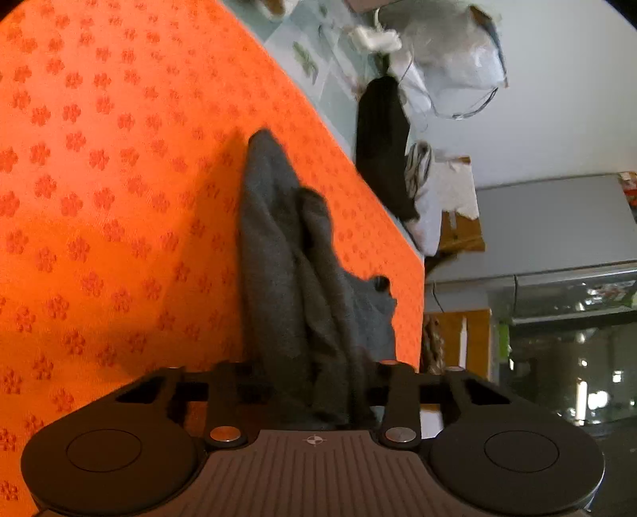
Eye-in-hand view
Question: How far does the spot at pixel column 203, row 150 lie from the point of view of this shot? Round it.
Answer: approximately 19 centimeters

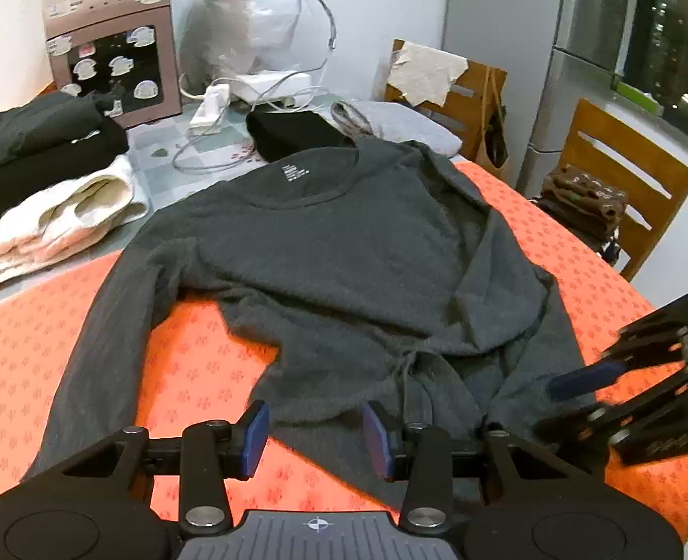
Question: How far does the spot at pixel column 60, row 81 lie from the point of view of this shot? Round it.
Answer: approximately 54 centimeters

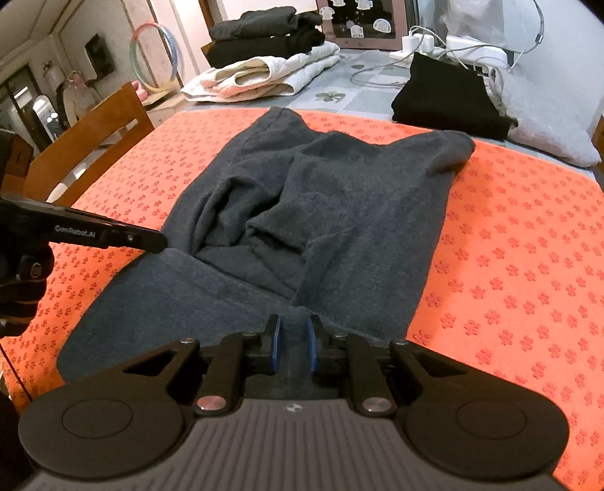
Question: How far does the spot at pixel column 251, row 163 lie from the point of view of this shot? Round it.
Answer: approximately 23 centimeters

